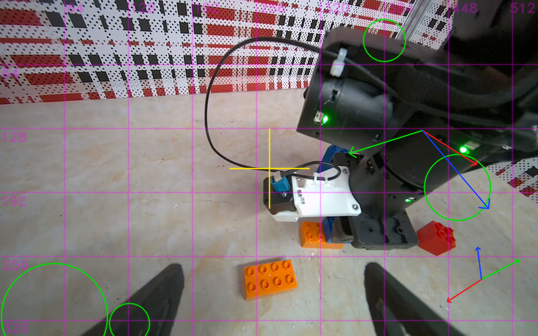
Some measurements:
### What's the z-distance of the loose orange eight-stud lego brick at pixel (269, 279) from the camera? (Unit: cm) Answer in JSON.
{"answer_cm": 23.3}

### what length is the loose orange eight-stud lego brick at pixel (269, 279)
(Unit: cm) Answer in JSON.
{"answer_cm": 6.3}

